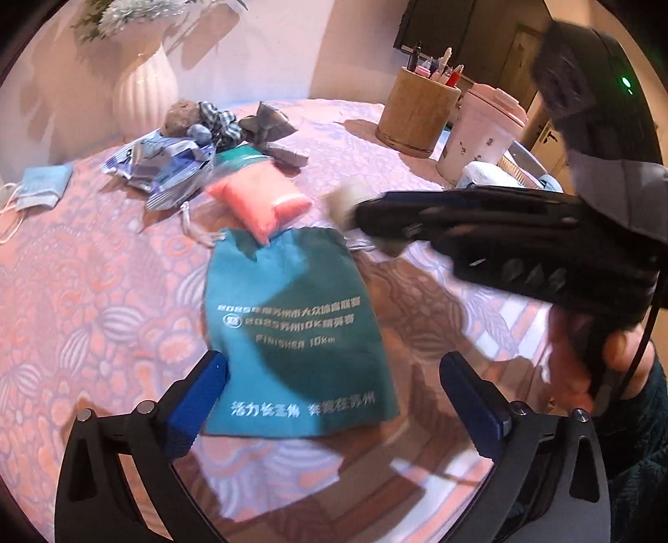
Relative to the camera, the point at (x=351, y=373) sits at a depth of 12 cm.
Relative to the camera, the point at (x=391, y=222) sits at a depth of 11 cm.
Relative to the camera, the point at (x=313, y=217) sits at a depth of 20 cm.
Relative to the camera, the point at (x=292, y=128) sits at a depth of 17 cm.
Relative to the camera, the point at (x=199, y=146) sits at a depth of 16 cm.
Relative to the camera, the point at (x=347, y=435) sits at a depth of 11 cm.
